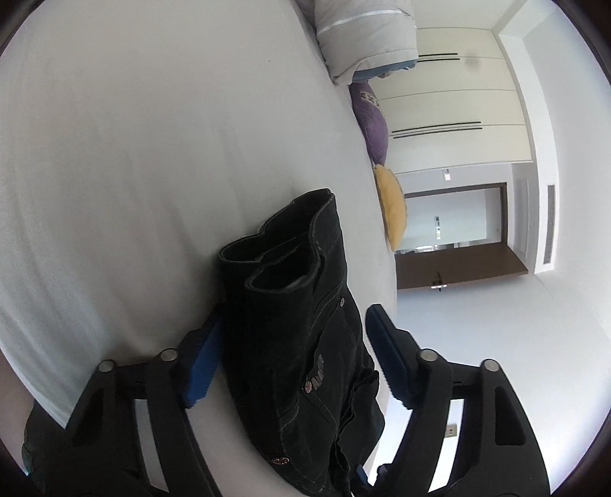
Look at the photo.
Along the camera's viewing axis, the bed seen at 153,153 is 0.105 m out.
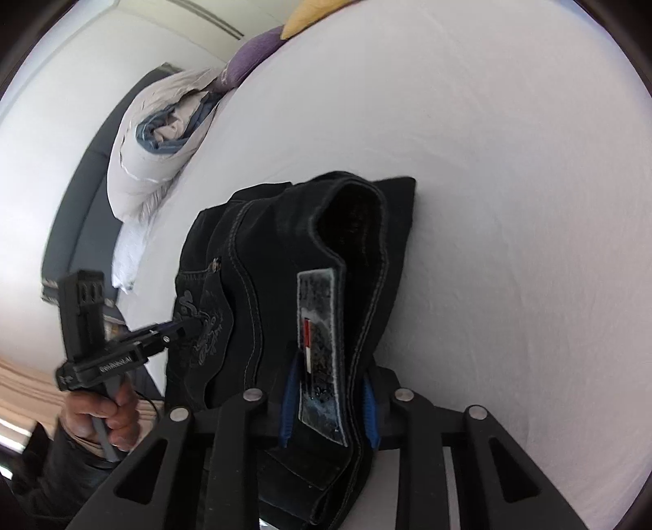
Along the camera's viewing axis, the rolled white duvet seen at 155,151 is 0.614 m out.
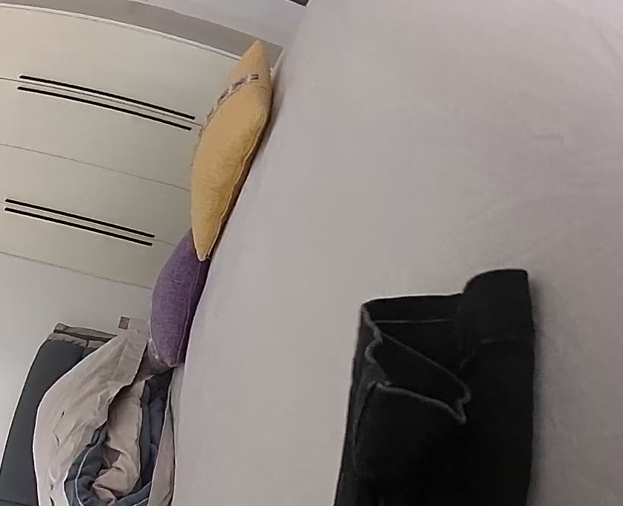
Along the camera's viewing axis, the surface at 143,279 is 3.121 m out.
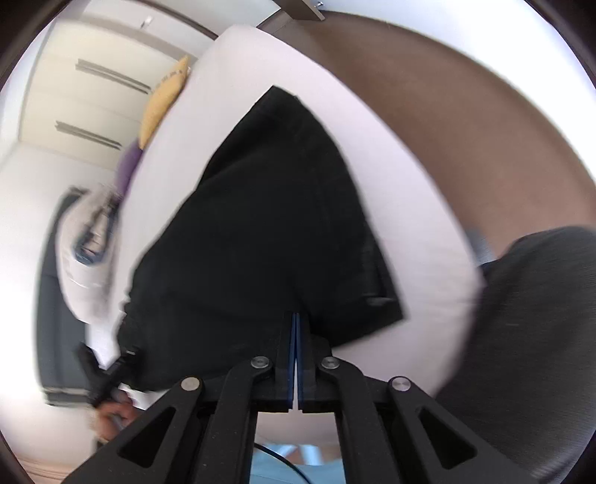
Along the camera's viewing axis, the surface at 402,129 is 0.743 m out.
